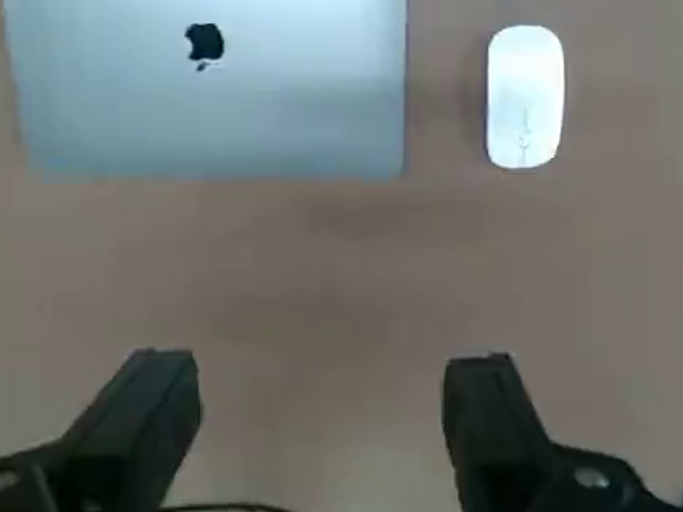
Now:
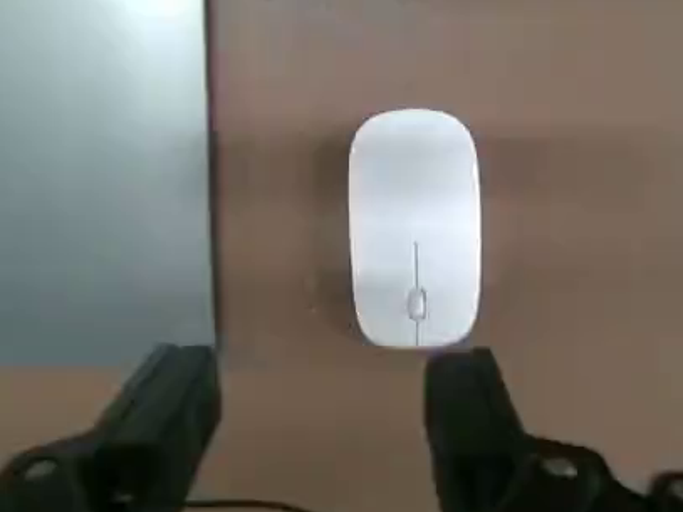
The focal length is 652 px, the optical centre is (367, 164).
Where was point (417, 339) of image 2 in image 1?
[522, 162]
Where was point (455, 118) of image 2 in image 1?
[551, 32]
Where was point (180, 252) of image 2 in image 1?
[386, 110]
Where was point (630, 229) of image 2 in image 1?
[650, 97]
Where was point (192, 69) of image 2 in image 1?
[399, 1]
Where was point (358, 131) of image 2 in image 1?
[494, 38]
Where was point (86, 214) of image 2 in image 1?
[333, 87]
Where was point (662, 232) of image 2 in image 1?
[668, 99]
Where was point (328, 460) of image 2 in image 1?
[465, 237]
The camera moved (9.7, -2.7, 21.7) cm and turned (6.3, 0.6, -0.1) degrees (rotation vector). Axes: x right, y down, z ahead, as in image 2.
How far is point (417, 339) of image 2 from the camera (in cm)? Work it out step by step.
Match in image 1: (522, 162)
Lens distortion: small
With the camera's turn undone = (522, 162) rotated by (-6.3, -0.6, 0.1) degrees = (516, 234)
Parallax in y = 234 - 339 = -105 px
Pixels from centre = 234 - 164 = 70 px
Depth = (focal length * move down - pixels from centre * move ahead) / parallax = (652 * (-2.7) - 70 * 21.7) / (-105) = (-1760.4 - 1519) / (-105) = -3279.4 / (-105) = 31.2 cm
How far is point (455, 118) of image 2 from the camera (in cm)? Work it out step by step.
Match in image 1: (551, 32)
Lens distortion: small
With the camera's turn undone = (551, 32) rotated by (-6.3, -0.6, 0.1) degrees = (541, 106)
Parallax in x = 541 - 455 = 86 px
Pixels from centre = 541 - 367 = 174 px
Depth = (focal length * move right - pixels from centre * move ahead) / parallax = (652 * 9.7 - 174 * 21.7) / 86 = (6324.4 - 3775.8) / 86 = 2548.6 / 86 = 29.6 cm
